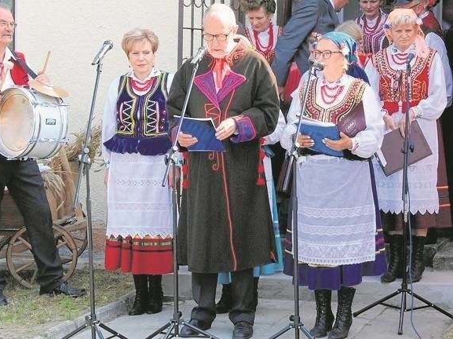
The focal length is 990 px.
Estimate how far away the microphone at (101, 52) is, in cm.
558.6
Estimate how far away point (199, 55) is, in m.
5.488
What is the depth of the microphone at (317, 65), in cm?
546.9
